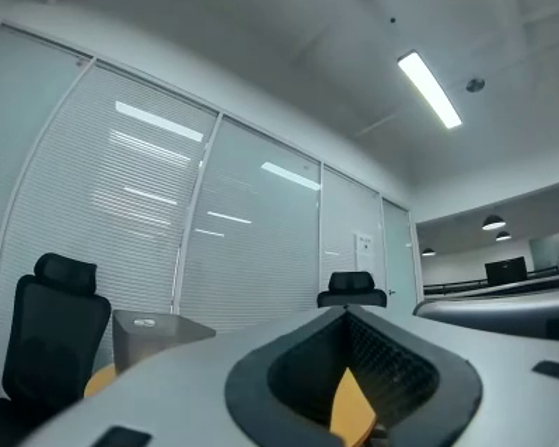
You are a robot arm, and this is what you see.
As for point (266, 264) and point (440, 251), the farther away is point (440, 251).
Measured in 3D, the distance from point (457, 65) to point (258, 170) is 2.76 m.
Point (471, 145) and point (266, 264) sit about 3.58 m from each other.
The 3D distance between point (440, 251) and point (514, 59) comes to 5.05 m.
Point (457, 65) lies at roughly 1.55 m from the camera.
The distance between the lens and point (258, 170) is 1.72 m.
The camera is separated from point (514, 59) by 1.07 m.
